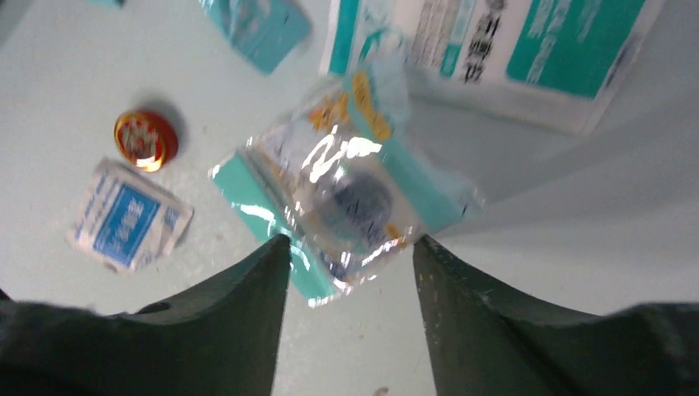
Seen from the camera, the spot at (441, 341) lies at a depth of 10.4 cm.
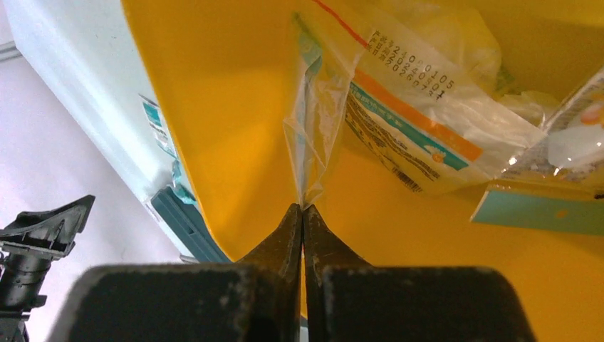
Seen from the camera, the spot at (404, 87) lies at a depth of 12.6 cm.
